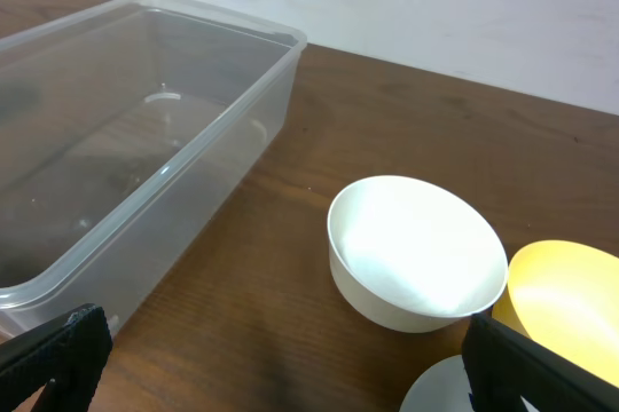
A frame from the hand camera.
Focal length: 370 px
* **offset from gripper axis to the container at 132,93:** 15.6 centimeters to the left, 1.7 centimeters up
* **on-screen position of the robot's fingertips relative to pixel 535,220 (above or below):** below
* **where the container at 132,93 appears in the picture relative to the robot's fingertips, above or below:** above
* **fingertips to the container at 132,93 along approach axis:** 32.4 centimeters
